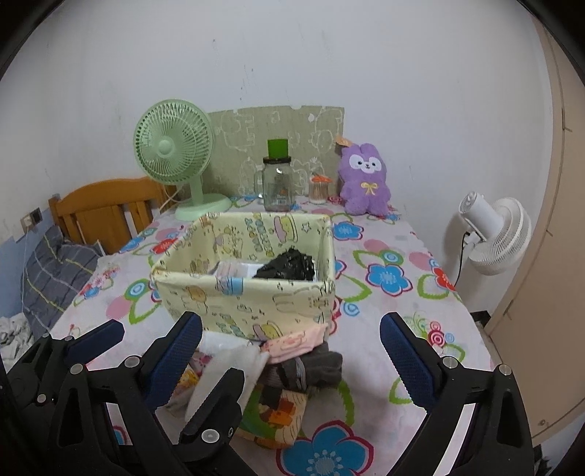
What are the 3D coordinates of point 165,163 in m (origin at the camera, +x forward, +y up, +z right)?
(0.435, 0.204, -0.291)

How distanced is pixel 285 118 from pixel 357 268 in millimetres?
478

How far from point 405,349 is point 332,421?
0.146 m

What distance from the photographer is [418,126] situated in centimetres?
54.2

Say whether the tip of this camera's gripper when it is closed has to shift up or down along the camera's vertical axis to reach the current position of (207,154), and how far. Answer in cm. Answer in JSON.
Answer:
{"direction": "up", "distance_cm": 25.8}

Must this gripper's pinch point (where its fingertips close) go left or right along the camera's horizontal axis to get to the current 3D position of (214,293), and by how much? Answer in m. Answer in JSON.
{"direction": "left", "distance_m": 0.077}

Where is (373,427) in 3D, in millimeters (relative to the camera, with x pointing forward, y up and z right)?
(154, -168, 79)

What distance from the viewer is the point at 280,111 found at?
0.563 m

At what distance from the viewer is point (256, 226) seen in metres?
0.331

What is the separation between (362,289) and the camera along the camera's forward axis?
0.325m

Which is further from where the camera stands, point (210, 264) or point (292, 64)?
point (292, 64)

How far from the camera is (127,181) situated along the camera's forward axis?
64.6 cm

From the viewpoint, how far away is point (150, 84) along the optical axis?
48.8 cm

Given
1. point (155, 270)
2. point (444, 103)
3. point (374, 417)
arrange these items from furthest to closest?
point (444, 103) > point (155, 270) > point (374, 417)

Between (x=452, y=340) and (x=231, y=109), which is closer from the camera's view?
(x=452, y=340)

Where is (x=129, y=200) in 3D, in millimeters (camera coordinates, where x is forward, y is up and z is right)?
(688, 193, -618)

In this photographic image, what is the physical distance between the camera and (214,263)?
352 mm

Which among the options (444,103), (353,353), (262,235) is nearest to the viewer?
(353,353)

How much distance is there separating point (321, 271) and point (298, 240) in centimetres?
9.0

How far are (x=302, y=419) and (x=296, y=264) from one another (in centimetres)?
19.8

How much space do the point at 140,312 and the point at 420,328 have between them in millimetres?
404

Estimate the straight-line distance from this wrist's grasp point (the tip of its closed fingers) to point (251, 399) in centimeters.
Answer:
11.0

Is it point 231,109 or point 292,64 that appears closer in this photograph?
point 292,64

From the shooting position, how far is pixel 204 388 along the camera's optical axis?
0.162m

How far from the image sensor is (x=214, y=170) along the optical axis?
667 mm

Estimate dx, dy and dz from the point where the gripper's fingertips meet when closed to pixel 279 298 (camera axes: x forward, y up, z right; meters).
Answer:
(0.074, -0.007, -0.012)

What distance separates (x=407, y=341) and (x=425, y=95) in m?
0.750
